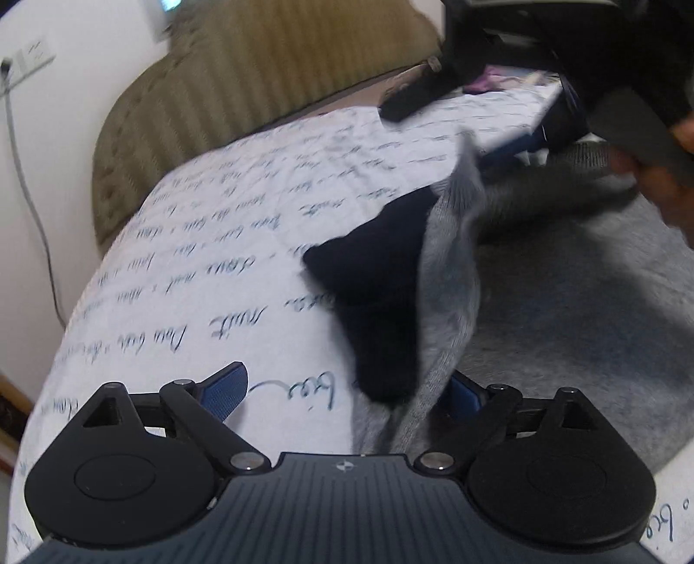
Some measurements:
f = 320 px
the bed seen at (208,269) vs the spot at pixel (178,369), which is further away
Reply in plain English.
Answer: That would be the bed seen at (208,269).
